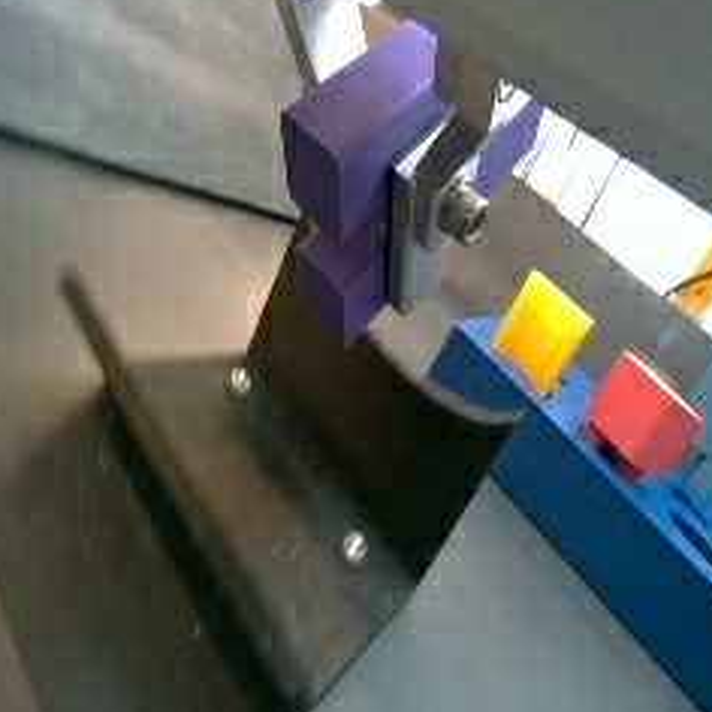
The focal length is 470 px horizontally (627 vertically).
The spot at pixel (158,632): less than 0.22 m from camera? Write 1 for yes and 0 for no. 1
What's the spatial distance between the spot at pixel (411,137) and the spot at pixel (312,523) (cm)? 11.7 cm
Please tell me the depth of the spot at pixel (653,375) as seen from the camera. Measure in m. 0.310 m
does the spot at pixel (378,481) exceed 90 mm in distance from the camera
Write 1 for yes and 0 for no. 1
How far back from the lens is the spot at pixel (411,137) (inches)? 4.7 in
